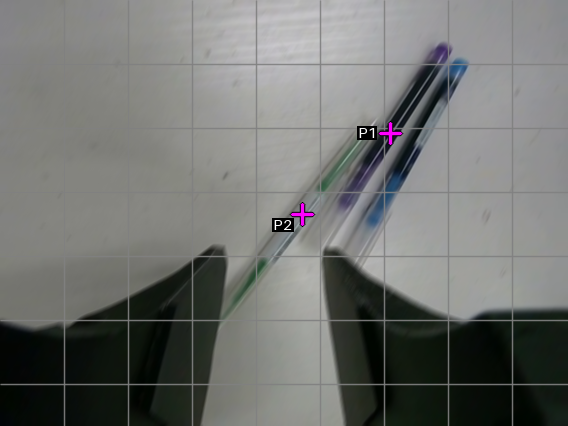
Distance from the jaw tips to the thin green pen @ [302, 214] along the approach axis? 4.6 cm.
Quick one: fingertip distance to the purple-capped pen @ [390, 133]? 10.6 cm.
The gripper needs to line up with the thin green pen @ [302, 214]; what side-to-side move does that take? Right 1.5 cm.
